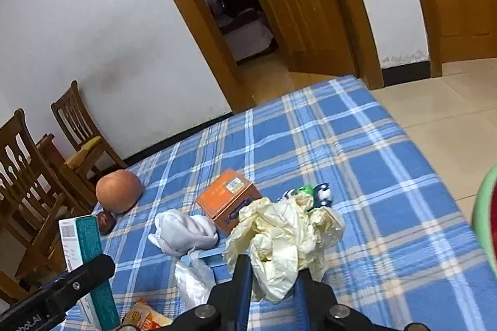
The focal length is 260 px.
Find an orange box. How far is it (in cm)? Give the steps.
Pixel: (229, 199)
Endpoints: (210, 218), (245, 177)
Size in pixels = √((245 − 210)² + (218 − 177)²) = 54 px
Real size ≈ 4.5 cm
Distance = focal length × real size / size in pixels = 260 × 4.5 / 54 = 21.7 cm
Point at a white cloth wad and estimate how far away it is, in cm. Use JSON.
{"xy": [184, 233], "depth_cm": 22.0}
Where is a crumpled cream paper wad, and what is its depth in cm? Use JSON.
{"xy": [284, 237], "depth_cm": 12.6}
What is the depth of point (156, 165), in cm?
45.0
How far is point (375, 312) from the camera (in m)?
0.152
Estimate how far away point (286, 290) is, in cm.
11.1
